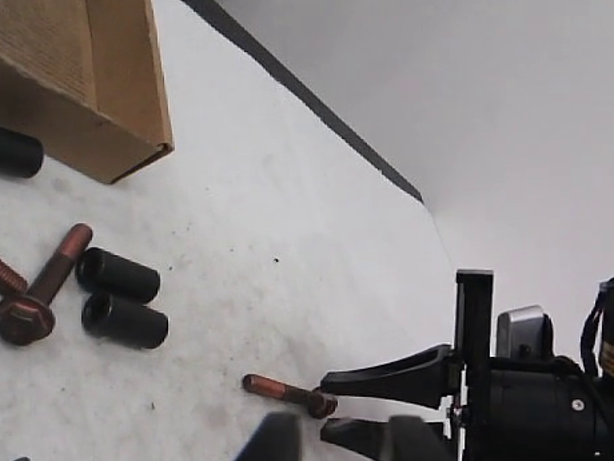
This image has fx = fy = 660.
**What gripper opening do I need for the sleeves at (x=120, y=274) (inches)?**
0.6 inches

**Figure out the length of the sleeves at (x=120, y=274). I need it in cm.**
3.7 centimeters

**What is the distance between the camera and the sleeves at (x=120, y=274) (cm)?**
29.0 centimeters

